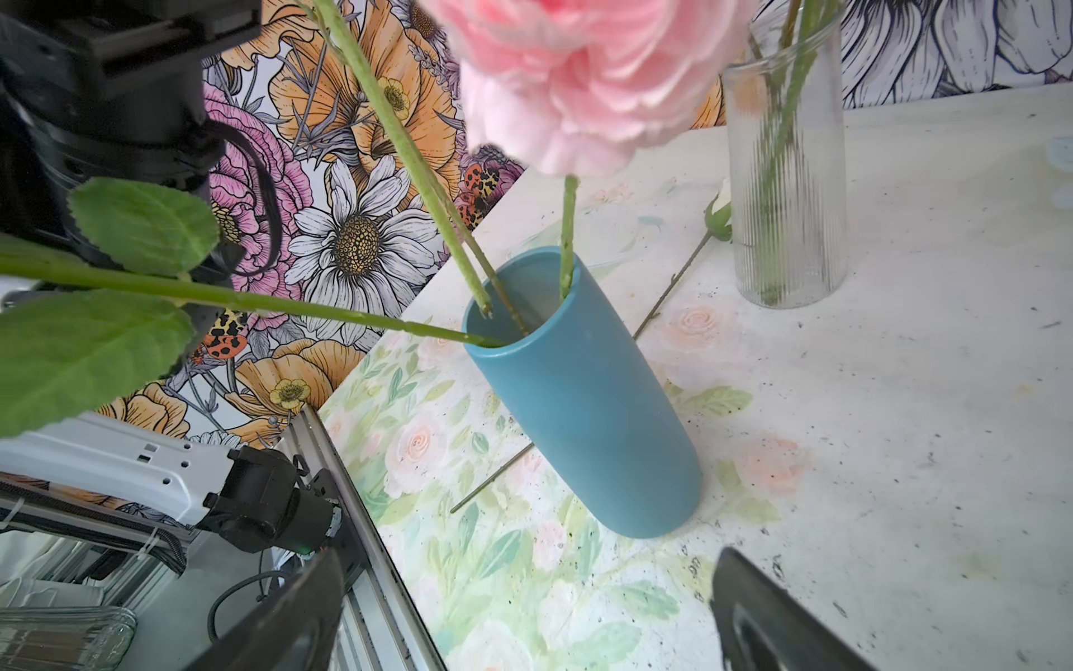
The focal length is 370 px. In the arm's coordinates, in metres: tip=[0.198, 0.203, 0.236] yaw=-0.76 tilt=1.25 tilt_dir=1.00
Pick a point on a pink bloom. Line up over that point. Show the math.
Pink bloom: at (580, 75)
Going straight down, the gripper lands at: (697, 659)
Error right in the image ≈ 0.052 m (as if seen from straight overhead; perspective puts the point's pixel left of the landing spot)
Error up in the image ≈ 0.057 m
Image right, in the arm's axes = (cos(yaw), sin(yaw)) = (cos(-0.76), sin(-0.76)) = (0.725, -0.689)
Image up, in the arm's axes = (-sin(yaw), cos(yaw)) = (0.689, 0.725)
Move = error right × image right + error up × image up = 0.052 × (0.725, -0.689) + 0.057 × (0.689, 0.725) = (0.077, 0.005) m
Target = tip + move = (0.198, 0.203) + (0.077, 0.005) = (0.275, 0.208) m
Length of the move = √(0.077² + 0.005²) = 0.077 m
Lined up before moving (within 0.02 m)? 0.077 ≥ 0.02, so no
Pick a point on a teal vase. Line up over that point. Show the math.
Teal vase: at (585, 400)
Going straight down, the gripper lands at: (697, 659)
Error right in the image ≈ 0.002 m
Error up in the image ≈ 0.086 m
Image right, in the arm's axes = (cos(yaw), sin(yaw)) = (cos(-0.76), sin(-0.76)) = (0.725, -0.689)
Image up, in the arm's axes = (-sin(yaw), cos(yaw)) = (0.689, 0.725)
Move = error right × image right + error up × image up = 0.002 × (0.725, -0.689) + 0.086 × (0.689, 0.725) = (0.061, 0.061) m
Target = tip + move = (0.198, 0.203) + (0.061, 0.061) = (0.259, 0.264) m
Length of the move = √(0.061² + 0.061²) = 0.086 m
Lined up before moving (within 0.02 m)? 0.086 ≥ 0.02, so no
